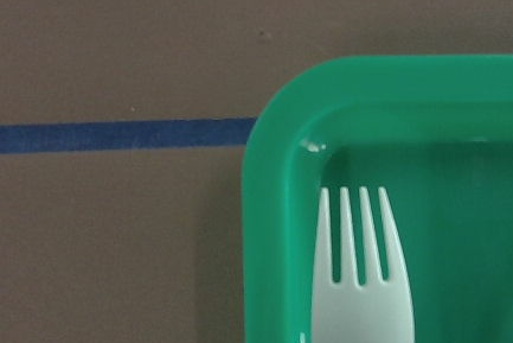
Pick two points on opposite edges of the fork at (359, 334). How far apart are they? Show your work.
True size: about 2.6 cm
Edge pixels: (310, 334), (414, 334)
Size in pixels = 414 - 310 = 104 px
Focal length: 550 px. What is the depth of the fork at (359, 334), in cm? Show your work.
Distance = focal length * true size / size in pixels = 550 * 2.6 / 104 = 13.8 cm
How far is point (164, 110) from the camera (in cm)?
19.7
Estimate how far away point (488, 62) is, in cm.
16.3
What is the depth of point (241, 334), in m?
0.20
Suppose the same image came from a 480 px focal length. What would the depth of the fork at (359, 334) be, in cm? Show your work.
Distance = focal length * true size / size in pixels = 480 * 2.6 / 104 = 12.0 cm
